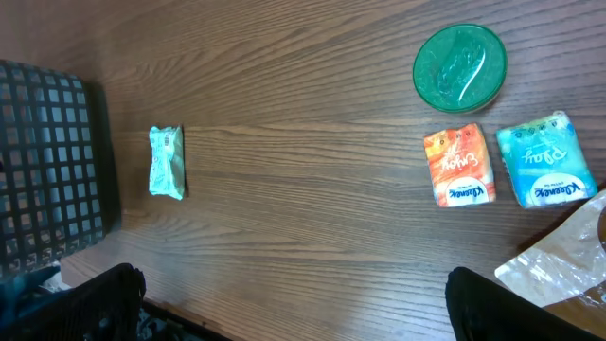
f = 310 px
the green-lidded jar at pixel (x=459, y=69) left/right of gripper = right
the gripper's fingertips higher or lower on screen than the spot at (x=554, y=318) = higher
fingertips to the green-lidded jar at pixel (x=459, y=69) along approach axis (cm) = 17.2
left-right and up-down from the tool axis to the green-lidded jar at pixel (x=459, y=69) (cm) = right: 12.1, up: 4.4
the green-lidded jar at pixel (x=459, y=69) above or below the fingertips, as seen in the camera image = above
